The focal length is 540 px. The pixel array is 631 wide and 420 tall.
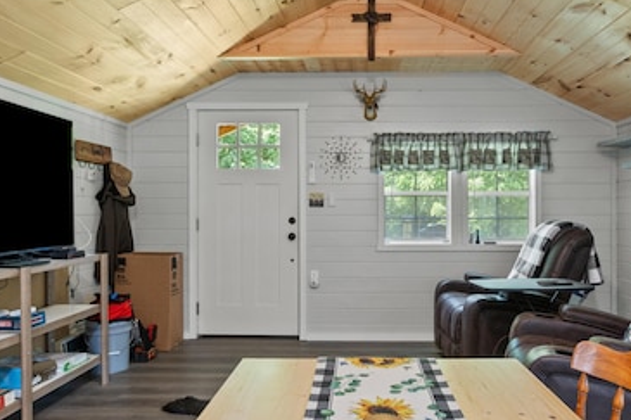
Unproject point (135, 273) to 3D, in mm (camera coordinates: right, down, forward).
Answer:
(-1435, 516, 4497)

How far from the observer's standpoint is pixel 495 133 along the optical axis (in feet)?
15.0

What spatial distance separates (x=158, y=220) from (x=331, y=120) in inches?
70.1

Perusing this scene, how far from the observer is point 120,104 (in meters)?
4.43

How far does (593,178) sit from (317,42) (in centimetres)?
264

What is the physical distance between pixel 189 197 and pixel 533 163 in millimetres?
3010

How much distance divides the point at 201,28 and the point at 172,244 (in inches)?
81.3

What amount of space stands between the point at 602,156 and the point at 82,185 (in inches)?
168

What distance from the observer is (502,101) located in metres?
4.64

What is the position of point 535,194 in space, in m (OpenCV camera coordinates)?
(1.94, -0.14, 4.66)

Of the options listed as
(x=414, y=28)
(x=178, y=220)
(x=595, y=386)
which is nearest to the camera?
(x=595, y=386)

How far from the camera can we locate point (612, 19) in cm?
296

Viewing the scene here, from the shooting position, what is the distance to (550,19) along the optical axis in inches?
130

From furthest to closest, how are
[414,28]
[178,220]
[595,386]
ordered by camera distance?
[178,220] > [414,28] > [595,386]

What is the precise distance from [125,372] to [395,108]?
2987mm

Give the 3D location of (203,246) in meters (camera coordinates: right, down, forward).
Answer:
(-0.98, 0.32, 4.92)

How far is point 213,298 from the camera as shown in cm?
493

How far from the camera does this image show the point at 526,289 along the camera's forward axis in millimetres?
3143

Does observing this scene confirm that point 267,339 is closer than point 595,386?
No

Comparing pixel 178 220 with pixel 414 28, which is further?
pixel 178 220

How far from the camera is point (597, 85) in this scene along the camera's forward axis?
13.0 feet

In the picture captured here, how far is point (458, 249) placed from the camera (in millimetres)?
4695
